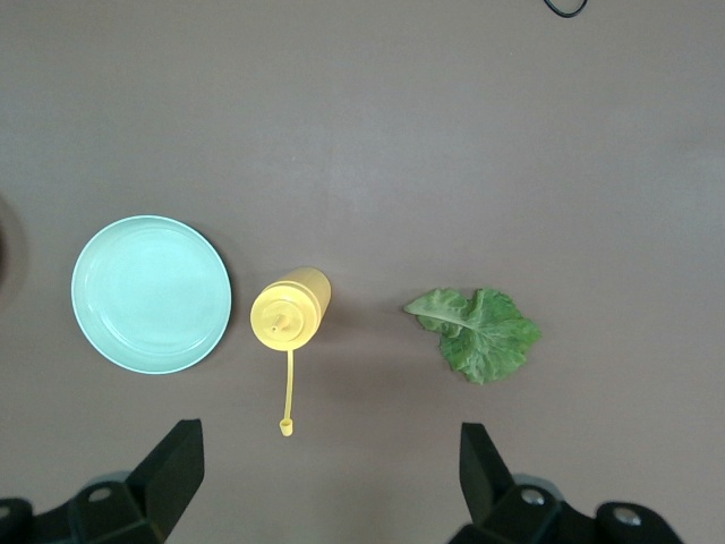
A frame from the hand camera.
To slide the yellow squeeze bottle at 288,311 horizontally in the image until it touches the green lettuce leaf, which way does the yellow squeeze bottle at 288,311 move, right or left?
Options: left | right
right
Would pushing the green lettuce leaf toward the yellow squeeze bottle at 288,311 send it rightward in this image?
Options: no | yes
no
